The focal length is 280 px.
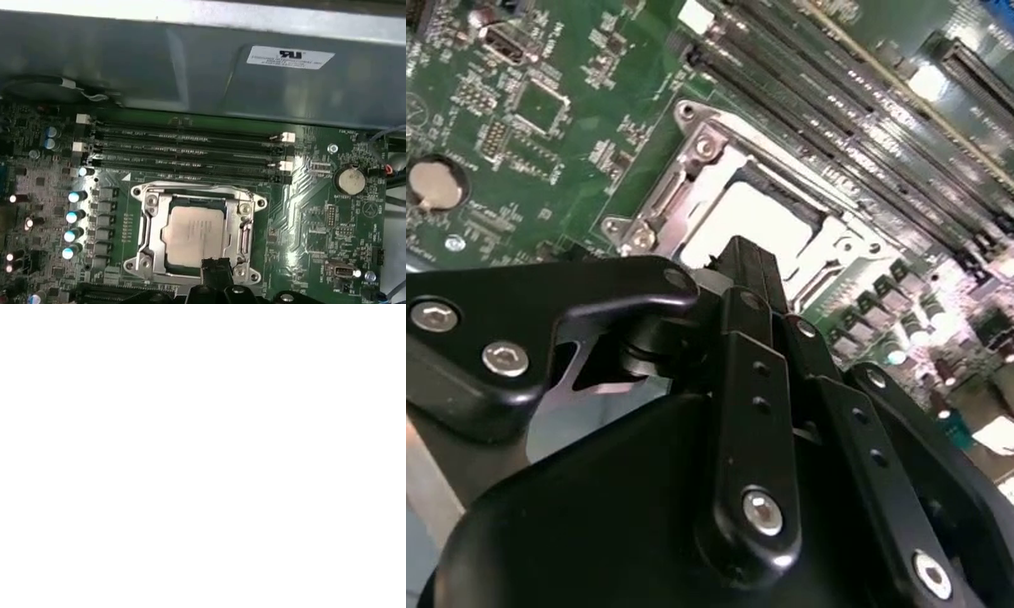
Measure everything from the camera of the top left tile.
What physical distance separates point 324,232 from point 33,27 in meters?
0.22

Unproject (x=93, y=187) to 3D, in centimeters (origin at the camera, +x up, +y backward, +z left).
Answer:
(-2.7, -21.2, 8.3)

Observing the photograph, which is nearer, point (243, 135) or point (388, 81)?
point (388, 81)

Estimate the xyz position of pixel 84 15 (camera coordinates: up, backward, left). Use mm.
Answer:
(33, -69, 29)

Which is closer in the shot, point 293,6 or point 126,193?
point 293,6

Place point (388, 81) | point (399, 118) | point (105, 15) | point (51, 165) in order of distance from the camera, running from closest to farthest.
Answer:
point (105, 15) → point (388, 81) → point (399, 118) → point (51, 165)

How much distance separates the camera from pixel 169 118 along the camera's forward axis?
219 mm

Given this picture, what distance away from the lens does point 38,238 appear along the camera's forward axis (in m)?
0.21

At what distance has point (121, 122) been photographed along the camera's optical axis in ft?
0.71

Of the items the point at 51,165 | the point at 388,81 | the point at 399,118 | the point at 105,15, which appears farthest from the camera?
the point at 51,165

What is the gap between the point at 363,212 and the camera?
0.22 meters

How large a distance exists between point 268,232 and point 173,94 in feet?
0.40

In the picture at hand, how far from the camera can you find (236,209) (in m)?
0.21

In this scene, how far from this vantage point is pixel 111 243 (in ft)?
0.69

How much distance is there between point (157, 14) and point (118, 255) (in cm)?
18.6

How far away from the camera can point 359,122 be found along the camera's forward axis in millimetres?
207

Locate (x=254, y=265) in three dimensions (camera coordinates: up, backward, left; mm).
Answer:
(-85, -211, -39)

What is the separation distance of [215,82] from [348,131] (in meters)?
0.13

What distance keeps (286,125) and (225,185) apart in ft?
0.21

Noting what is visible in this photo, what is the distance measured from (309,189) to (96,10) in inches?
7.60

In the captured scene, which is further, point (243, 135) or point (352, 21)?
point (243, 135)

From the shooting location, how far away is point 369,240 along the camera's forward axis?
21.5 cm

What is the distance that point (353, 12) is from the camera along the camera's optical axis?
69mm
